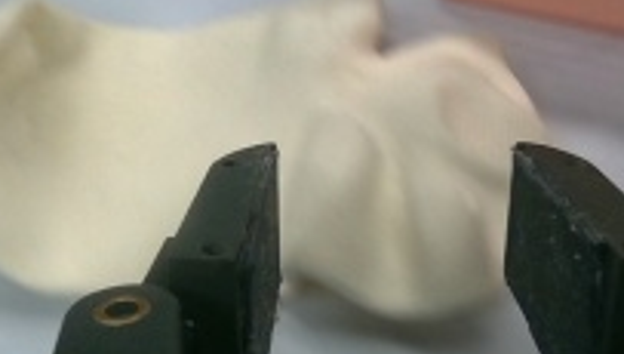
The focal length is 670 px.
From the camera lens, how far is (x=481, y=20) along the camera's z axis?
0.17 m

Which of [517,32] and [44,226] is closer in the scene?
[44,226]

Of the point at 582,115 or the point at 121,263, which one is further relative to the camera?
the point at 582,115

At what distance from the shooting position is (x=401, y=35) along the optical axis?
16.7 centimetres

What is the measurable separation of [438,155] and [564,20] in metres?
0.07

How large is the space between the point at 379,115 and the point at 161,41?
0.07 m

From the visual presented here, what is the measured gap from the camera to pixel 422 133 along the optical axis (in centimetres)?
11.4

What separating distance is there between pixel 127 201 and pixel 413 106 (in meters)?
0.06

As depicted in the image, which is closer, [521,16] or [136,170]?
[136,170]

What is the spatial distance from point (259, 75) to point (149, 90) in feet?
0.08

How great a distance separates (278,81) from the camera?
13.9 centimetres

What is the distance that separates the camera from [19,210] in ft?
0.41

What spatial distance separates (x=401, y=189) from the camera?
0.11m

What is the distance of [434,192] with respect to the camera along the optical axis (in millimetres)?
103

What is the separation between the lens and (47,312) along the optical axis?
4.95 inches

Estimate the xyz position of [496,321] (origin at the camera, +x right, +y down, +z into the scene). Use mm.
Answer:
(30, 23, 107)

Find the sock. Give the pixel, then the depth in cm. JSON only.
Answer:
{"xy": [201, 127], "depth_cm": 13.6}

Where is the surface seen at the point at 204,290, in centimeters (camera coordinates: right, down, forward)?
(-1.1, 1.1, 6.8)
